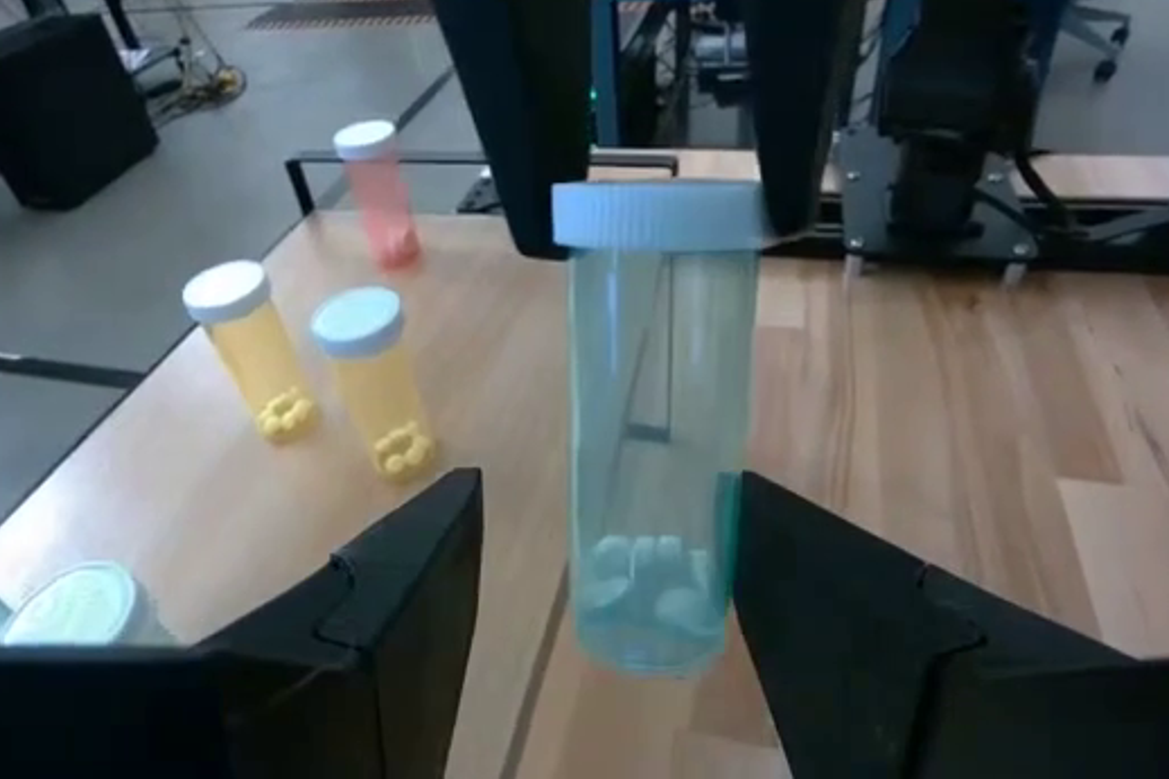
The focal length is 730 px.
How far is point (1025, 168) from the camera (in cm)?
49.9
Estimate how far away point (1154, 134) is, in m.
2.178
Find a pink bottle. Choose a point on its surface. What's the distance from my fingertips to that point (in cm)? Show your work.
Where the fingertips would meet: pixel (616, 506), depth ≈ 11.0 cm
Pink bottle: pixel (366, 143), depth ≈ 31.2 cm
Ahead = object depth - fingertip depth = 31.2 - 11.0 = 20.2 cm
Right of the fingertips ≈ -8.8 cm
Down from the fingertips ≈ -12.0 cm
Distance = √(ahead² + right² + down²) = √(20.2² + (-8.8)² + (-12.0)²) = 25.1 cm
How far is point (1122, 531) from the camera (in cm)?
35.6
